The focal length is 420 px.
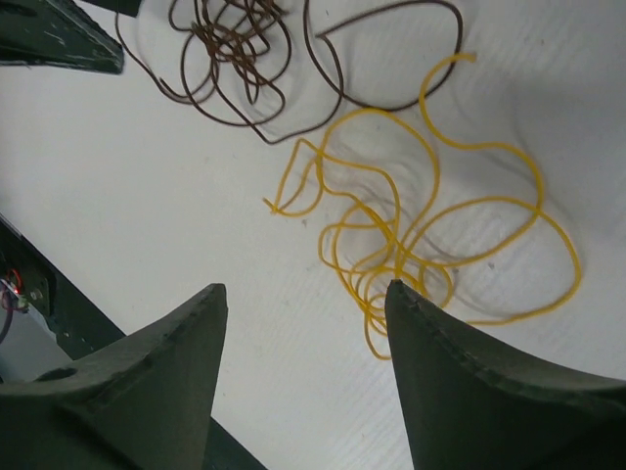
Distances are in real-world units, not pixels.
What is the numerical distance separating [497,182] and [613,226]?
46mm

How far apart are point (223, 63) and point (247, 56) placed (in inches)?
0.77

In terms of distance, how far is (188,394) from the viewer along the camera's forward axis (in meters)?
0.10

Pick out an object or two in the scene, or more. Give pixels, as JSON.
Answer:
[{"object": "yellow cable", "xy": [393, 250]}, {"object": "dark cable", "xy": [231, 44]}]

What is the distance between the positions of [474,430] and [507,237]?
0.13m

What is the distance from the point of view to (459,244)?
0.20 m

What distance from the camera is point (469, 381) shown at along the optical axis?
0.07 m

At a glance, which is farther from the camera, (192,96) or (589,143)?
(192,96)

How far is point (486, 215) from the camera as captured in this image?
18.6 cm

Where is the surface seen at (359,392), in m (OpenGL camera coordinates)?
(0.028, -0.099, -0.265)

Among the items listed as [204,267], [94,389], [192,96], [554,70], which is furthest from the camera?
[204,267]

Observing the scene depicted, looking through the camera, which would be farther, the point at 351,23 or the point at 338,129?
the point at 338,129

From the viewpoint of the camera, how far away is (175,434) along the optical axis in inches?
3.47

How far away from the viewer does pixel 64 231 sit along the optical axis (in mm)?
398

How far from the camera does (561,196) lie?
168 mm

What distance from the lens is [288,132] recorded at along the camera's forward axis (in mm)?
225

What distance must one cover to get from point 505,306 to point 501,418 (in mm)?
151

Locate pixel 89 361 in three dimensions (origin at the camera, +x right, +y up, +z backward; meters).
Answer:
(-0.044, -0.025, -0.080)
